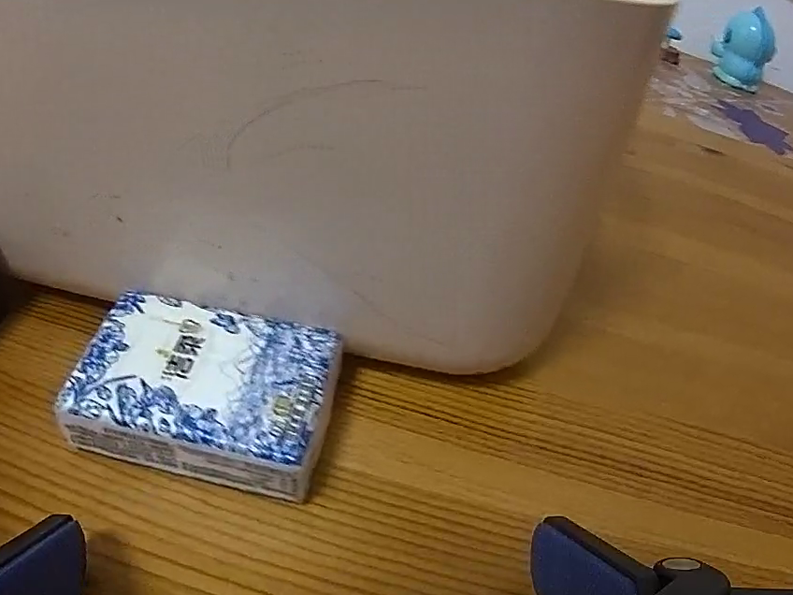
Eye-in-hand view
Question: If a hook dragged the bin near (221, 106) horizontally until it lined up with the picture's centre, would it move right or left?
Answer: right

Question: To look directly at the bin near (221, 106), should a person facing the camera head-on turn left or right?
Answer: right

